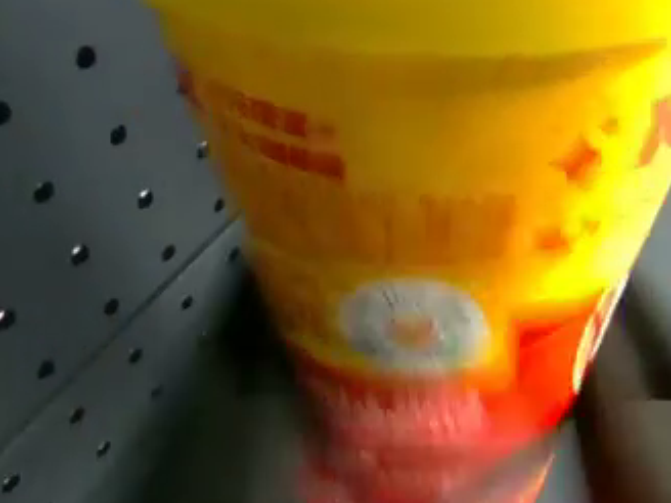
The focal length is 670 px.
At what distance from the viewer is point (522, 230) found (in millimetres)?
56

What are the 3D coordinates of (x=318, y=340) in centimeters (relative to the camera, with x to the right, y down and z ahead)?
(-0.2, 1.0, 7.5)

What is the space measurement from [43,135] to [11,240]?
0.091 feet

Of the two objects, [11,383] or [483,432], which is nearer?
[483,432]

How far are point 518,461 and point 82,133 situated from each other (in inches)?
5.35

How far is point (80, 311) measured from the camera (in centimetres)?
20.1

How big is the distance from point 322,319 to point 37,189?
130mm

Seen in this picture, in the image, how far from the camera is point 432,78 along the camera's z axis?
0.04 metres

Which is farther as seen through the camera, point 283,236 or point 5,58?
point 5,58

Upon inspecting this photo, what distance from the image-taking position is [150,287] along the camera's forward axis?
0.729 ft

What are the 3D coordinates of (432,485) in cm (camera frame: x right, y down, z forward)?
(1.3, 3.2, 9.2)

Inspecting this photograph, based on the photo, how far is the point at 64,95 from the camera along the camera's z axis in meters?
0.17

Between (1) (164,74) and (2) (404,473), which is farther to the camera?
(1) (164,74)

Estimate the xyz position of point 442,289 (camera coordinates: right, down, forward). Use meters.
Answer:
(0.010, 0.004, 0.063)

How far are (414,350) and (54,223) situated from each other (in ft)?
0.45

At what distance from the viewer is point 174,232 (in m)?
0.22

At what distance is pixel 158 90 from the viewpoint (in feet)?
0.62

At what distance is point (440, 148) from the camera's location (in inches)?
1.94

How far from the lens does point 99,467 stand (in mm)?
233

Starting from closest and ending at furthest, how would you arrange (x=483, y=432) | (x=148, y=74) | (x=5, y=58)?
(x=483, y=432) → (x=5, y=58) → (x=148, y=74)

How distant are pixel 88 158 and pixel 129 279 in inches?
1.84

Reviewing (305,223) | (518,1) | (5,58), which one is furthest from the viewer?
(5,58)
